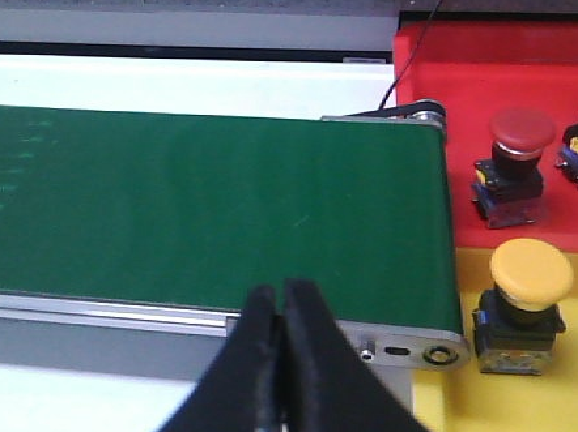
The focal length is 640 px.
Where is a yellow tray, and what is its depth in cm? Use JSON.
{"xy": [536, 431], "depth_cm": 33.1}
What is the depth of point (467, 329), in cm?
37.5
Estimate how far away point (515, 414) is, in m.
0.339
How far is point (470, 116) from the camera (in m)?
0.522
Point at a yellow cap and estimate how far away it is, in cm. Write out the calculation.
Pixel: (531, 270)
Endpoints: (508, 240), (555, 302)
Span in the image = sqrt((555 - 508)**2 + (302 - 240)**2) = 78 px
Physical span ~ 3.7 cm
Depth = focal length * physical span / span in the image = 640 * 3.7 / 78 = 30.4 cm
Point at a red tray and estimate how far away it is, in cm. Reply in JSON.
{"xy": [479, 68], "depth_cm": 57.0}
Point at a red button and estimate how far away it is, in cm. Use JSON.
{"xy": [519, 128], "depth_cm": 39.1}
